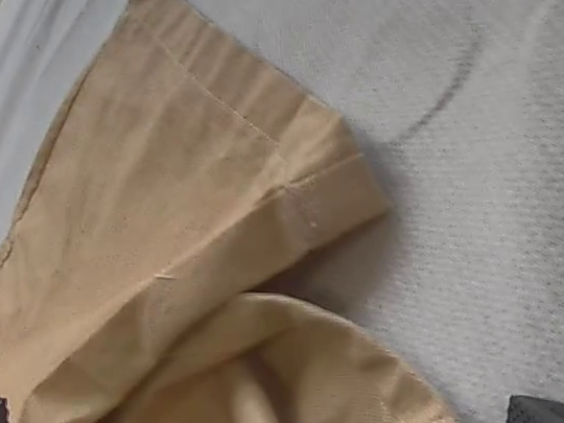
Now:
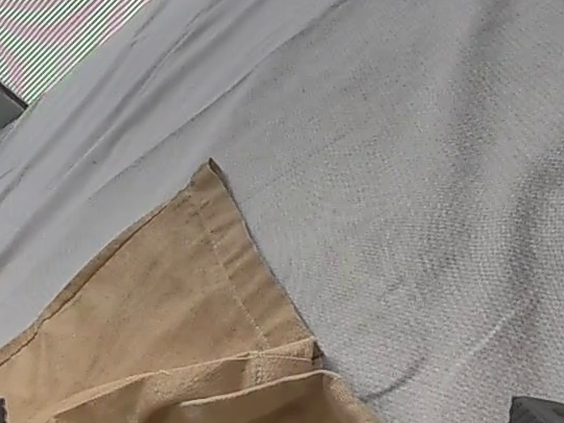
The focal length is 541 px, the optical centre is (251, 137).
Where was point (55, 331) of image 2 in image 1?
[28, 228]
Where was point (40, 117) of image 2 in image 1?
out of view
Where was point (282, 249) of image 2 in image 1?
[246, 12]
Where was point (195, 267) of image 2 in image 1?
[150, 83]
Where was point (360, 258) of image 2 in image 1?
out of view
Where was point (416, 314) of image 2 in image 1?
out of view
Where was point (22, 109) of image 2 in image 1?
out of view
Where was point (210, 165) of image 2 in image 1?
out of view
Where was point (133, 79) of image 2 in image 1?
out of view
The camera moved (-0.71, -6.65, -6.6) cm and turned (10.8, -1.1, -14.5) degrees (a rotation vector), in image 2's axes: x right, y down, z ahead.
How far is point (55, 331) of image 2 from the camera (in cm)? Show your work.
Same point in image 1: (28, 228)
Lens distortion: too large to triangulate
Depth ~ 39.3 cm
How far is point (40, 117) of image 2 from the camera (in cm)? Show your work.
Same point in image 1: out of view, so can't triangulate
Depth ~ 103.0 cm
